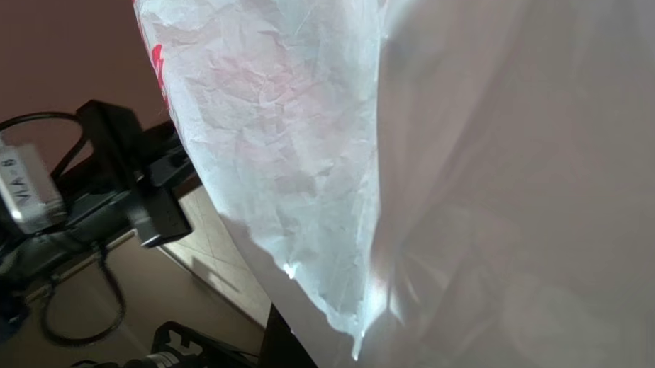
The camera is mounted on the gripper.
<question>Quick one: depth of point x=1, y=37? Round it.</question>
<answer>Point x=1, y=37 sits about 22 in away.</answer>
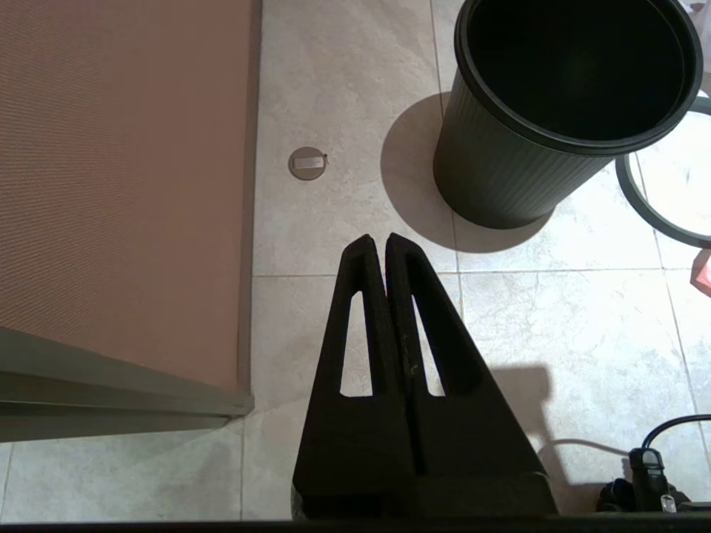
<question>Quick one: depth of point x=552, y=413? Round it.</question>
<answer>Point x=552, y=413 sits about 26 in away.</answer>
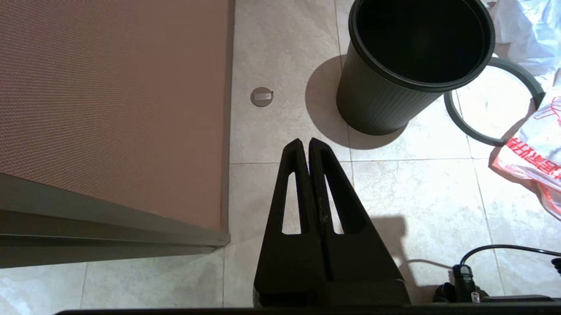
<question>Quick one: depth of point x=218, y=173? Round it.</question>
<answer>Point x=218, y=173 sits about 24 in away.</answer>
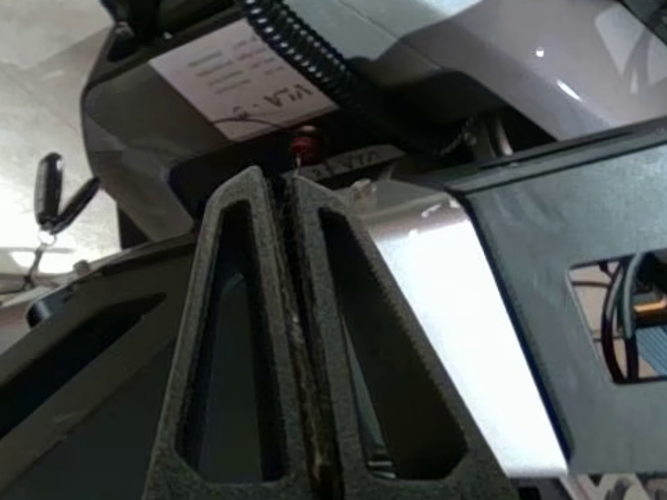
<question>Quick one: depth of point x=17, y=121? Round it.</question>
<answer>Point x=17, y=121 sits about 42 in away.</answer>
